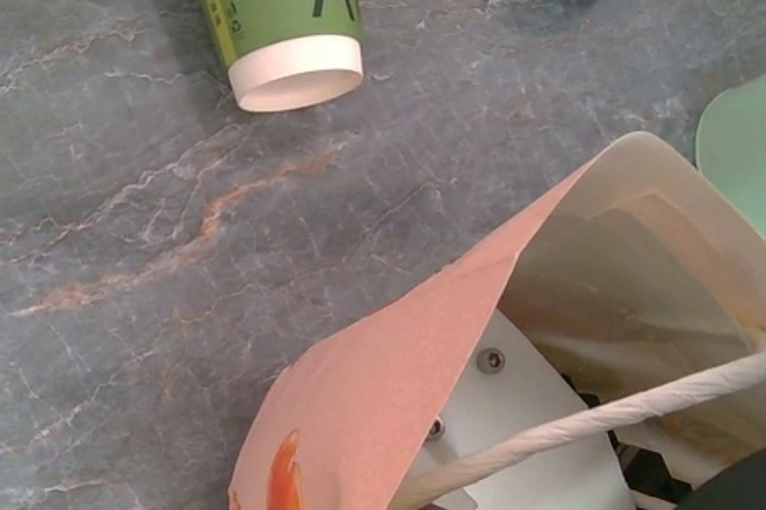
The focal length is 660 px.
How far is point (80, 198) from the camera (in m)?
0.300
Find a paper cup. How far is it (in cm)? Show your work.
Position in the image: (279, 4)
Opposite edges: (209, 25), (359, 20)
Size in pixels = √((359 - 209)² + (25 - 20)²) = 150 px
Physical size ≈ 6.6 cm
Distance from the camera = focal length × physical size / size in pixels = 660 × 6.6 / 150 = 29.0 cm
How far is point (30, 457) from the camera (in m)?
0.285
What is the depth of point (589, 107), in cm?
40.4
